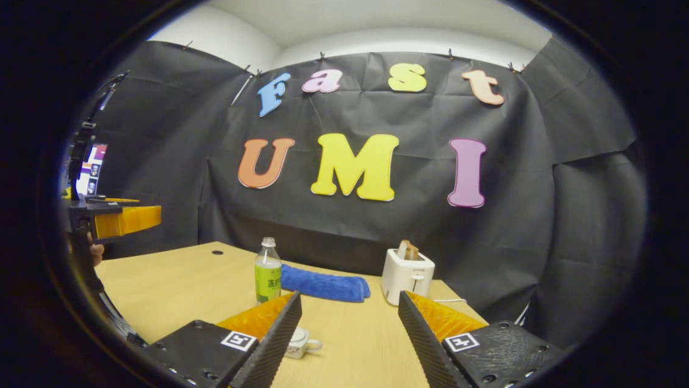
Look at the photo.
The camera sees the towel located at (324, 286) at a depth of 58.0 cm.
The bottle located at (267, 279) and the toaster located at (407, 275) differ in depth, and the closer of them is the bottle.
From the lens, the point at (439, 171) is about 68.9 cm away.
